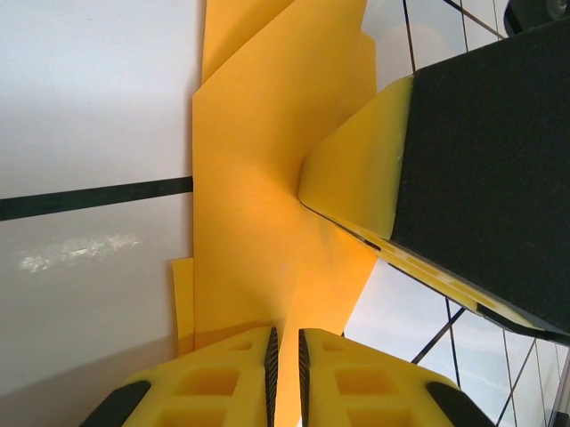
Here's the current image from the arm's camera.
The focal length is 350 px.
The spot at (355, 214) sits 3.1 inches from the camera.
The paper seen at (258, 178) sits 4.2 inches from the camera.
The spot at (78, 374) sits 2.8 inches from the camera.
